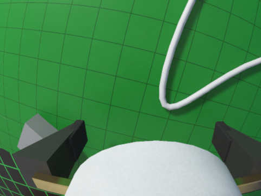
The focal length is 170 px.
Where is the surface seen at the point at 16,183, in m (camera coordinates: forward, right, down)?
(0.213, -0.202, 0.144)

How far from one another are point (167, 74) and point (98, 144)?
9.4 centimetres

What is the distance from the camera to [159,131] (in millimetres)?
145

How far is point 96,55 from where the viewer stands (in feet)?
0.423

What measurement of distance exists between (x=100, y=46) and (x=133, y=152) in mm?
101

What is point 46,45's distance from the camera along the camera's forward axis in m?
0.130

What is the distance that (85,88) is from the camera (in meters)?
0.139

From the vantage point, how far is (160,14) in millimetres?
113

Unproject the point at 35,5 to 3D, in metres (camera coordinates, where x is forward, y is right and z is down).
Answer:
(0.119, -0.090, -0.084)

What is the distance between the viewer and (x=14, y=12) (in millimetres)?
122

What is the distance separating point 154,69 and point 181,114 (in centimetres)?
4.5

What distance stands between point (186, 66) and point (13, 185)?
32.7 cm

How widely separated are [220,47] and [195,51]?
0.074ft

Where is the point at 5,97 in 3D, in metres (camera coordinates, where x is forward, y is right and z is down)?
(0.154, -0.146, 0.000)

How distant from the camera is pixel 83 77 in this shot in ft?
0.446

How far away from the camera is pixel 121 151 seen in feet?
0.162

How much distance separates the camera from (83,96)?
0.465 feet

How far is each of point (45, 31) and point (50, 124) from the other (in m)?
0.090
